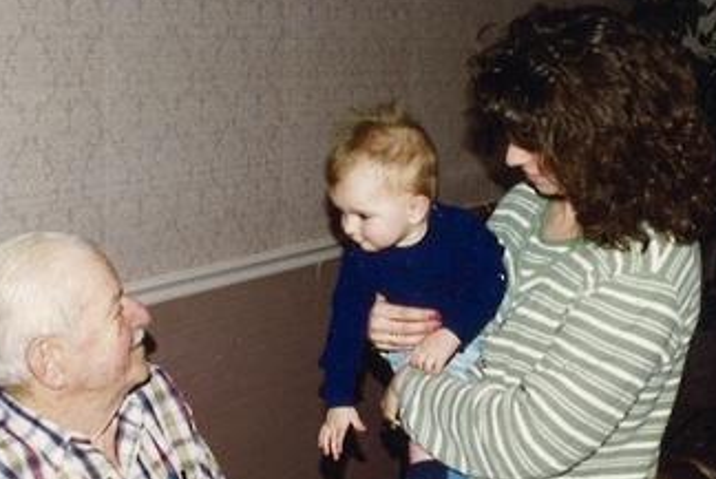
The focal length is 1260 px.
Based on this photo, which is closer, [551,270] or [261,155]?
[551,270]

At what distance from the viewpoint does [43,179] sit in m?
2.94

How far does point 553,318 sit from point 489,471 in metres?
0.23

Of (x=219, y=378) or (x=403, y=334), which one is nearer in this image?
(x=403, y=334)

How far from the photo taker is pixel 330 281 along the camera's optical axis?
4.08 meters

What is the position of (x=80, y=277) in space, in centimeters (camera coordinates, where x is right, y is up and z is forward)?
(-40, -5, 181)

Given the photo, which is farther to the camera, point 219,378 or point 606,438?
point 219,378

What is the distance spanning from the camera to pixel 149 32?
3200 millimetres

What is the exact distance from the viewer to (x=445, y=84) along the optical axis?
4599mm

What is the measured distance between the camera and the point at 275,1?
3.66m

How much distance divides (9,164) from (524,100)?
4.94ft

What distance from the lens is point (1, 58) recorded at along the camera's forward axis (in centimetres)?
278

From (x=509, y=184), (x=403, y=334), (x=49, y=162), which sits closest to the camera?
(x=403, y=334)

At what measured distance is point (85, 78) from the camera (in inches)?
119

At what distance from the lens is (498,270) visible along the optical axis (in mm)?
2396

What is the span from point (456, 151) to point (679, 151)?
3.03 metres

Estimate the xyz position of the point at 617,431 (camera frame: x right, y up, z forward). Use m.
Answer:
(0.37, -0.27, 1.77)

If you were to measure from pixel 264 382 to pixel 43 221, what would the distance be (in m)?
1.07

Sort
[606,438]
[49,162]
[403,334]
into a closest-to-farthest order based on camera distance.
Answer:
[606,438] → [403,334] → [49,162]

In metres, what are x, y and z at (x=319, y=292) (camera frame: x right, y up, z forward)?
(-0.12, -0.17, 4.03)

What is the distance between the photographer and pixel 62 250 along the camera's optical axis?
1.82m

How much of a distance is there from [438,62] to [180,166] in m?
1.45

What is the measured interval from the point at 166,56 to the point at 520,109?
1733mm
